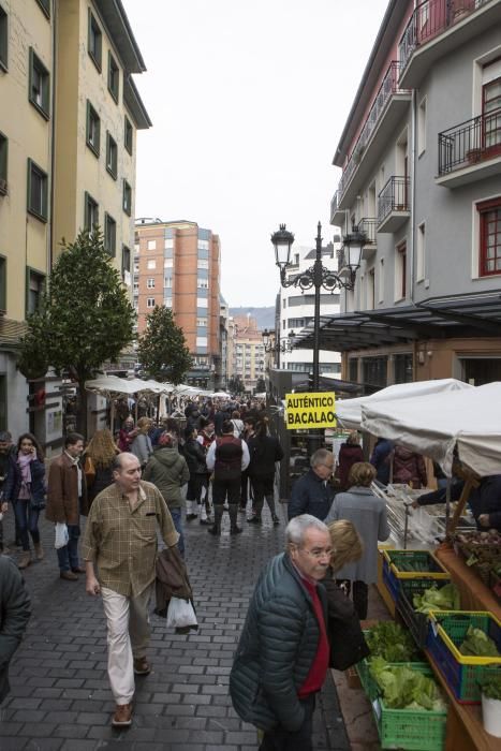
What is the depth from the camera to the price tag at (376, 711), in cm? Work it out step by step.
Opposite edges: (374, 699), (378, 720)
Physical span across the view ≈ 14.5 cm
Span in pixels = √((378 − 374)² + (720 − 699)²) = 21 px
Focal length ≈ 620 px
Depth = focal length × physical span / span in pixels = 620 × 14.5 / 21 = 428.1 cm
